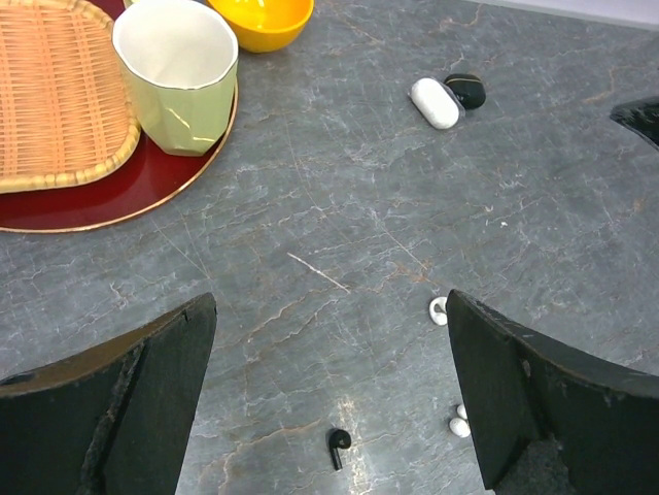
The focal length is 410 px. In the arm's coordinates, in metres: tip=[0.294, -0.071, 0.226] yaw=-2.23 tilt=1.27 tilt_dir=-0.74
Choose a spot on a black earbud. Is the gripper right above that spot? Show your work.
Black earbud: pixel (340, 438)
Going straight down, the gripper lands at: (268, 362)
Error right in the image: about 0.062 m
Error up in the image: about -0.059 m
Image right, in the arm's axes = (cos(yaw), sin(yaw)) = (cos(-2.23), sin(-2.23)) = (-0.612, -0.790)
Image up, in the arm's axes = (-sin(yaw), cos(yaw)) = (0.790, -0.612)
Move = error right * image right + error up * image up = 0.062 * (-0.612, -0.790) + (-0.059) * (0.790, -0.612) = (-0.085, -0.013) m
Target = tip + move = (0.294, -0.071) + (-0.085, -0.013) = (0.209, -0.084) m
Length of the move = sqrt((-0.085)^2 + (-0.013)^2) = 0.086 m
Lined up (within 0.02 m)? 0.086 >= 0.02, so no
